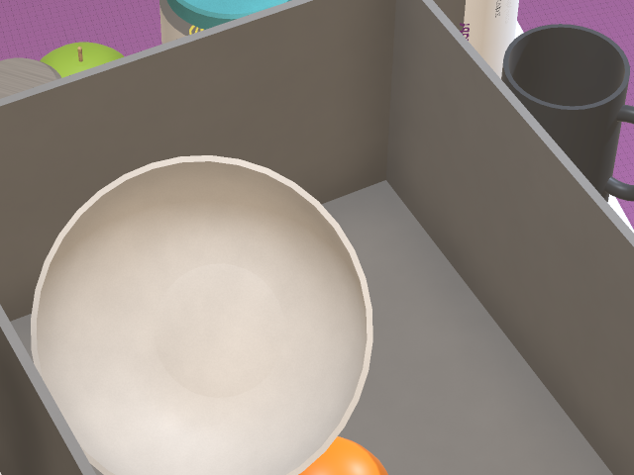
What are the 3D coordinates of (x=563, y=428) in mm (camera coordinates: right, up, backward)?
(137, -107, -1140)

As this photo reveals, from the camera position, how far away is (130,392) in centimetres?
104.2

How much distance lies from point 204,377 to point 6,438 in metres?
0.111

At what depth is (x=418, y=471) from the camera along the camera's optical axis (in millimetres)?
1119

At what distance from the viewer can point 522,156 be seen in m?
1.085

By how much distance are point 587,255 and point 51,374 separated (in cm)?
28.0

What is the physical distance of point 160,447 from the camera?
1030mm

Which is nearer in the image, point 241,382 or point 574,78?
point 241,382

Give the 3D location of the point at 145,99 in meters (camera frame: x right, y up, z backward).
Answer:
(-0.094, 0.075, -1.117)

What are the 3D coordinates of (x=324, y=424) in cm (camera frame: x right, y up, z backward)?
(0.4, -9.2, -100.7)

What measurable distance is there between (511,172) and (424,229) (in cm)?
14.6

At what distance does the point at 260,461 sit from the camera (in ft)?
3.337

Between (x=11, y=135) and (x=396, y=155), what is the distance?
261 millimetres

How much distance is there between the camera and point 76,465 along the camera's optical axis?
91.5 cm

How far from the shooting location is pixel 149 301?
1.048 m

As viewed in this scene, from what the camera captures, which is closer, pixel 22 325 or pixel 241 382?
pixel 241 382

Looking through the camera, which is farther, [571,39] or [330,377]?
[571,39]

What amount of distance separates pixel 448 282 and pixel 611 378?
0.528ft

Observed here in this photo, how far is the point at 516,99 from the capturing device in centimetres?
107.7

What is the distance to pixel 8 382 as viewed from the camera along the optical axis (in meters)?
0.999

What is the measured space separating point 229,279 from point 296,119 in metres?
0.175
